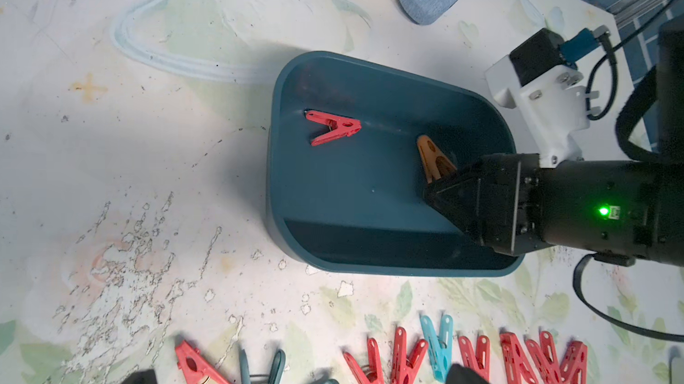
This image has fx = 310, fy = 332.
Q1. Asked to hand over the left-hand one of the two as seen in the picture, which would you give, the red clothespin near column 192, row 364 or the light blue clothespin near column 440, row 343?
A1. the red clothespin

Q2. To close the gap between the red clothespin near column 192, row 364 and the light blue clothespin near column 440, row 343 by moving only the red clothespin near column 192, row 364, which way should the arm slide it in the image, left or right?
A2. right

